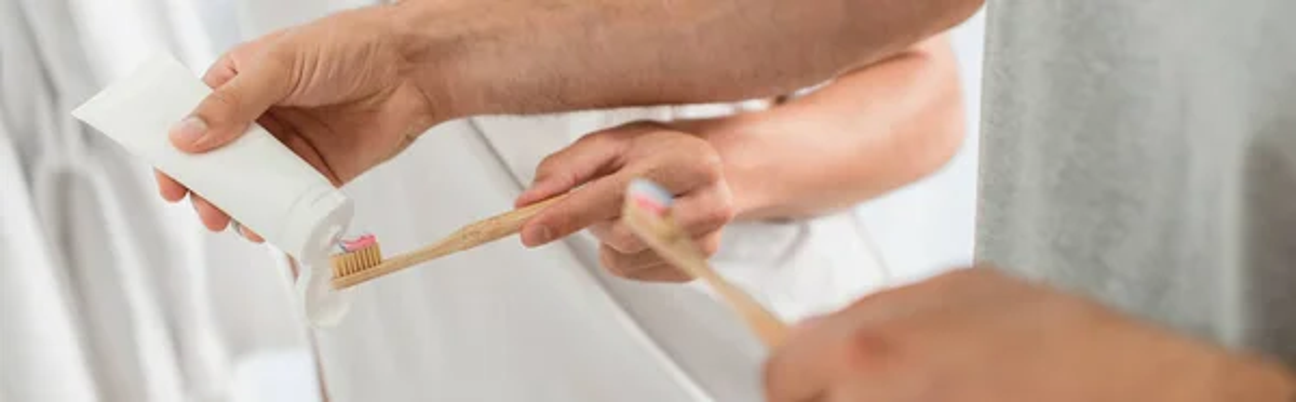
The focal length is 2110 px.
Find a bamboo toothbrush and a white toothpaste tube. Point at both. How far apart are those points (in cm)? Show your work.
Bamboo toothbrush: at (454, 243), depth ~ 101.1 cm
White toothpaste tube: at (232, 173), depth ~ 97.3 cm
Difference across the image ~ 10.4 cm
Depth difference = 101.1 - 97.3 = 3.8 cm
Total distance = sqrt(difference across the image**2 + depth difference**2) = sqrt(10.4**2 + 3.8**2) = 11.1 cm
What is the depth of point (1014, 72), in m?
0.848
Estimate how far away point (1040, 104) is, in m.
0.836
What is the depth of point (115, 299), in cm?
137.3
